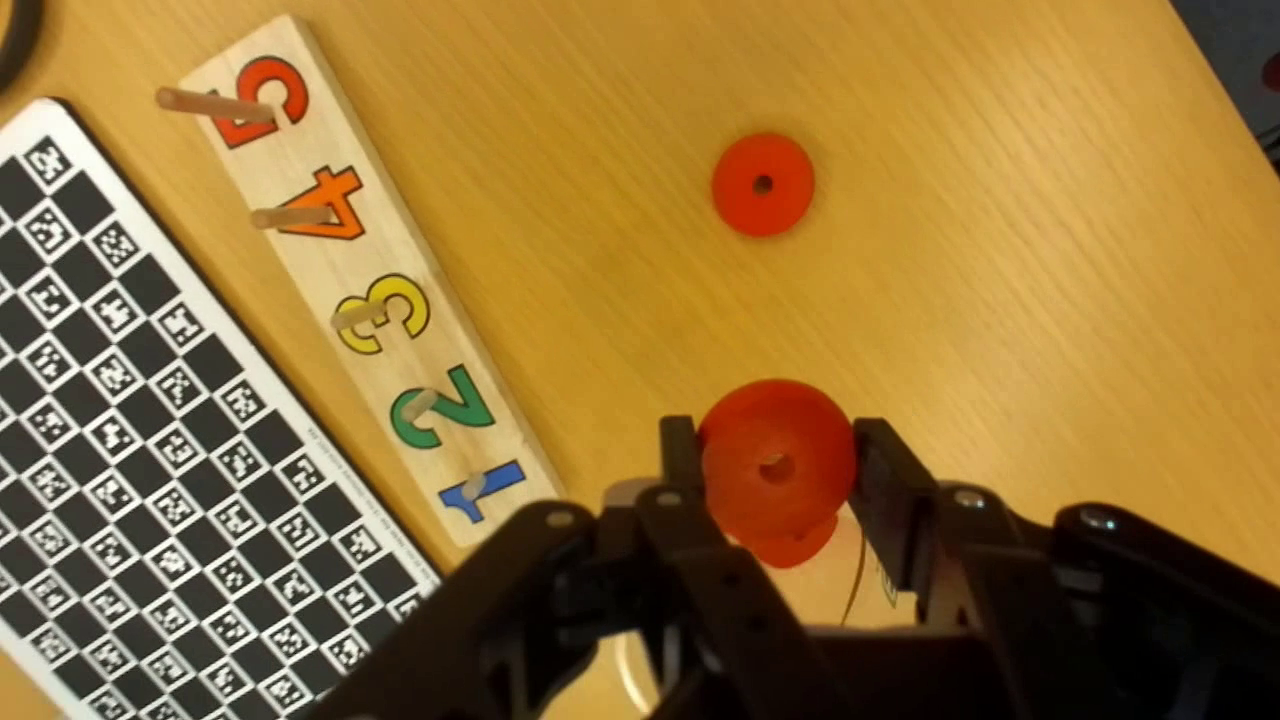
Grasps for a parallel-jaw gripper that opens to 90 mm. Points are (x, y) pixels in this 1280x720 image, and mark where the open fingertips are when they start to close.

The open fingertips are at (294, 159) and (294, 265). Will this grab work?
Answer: Yes

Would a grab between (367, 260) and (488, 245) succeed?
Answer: No

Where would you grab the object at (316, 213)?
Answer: [[293, 176], [305, 251]]

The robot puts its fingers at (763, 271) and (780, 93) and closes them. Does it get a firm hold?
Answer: Yes

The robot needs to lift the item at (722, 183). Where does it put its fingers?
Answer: [[701, 236], [827, 129]]

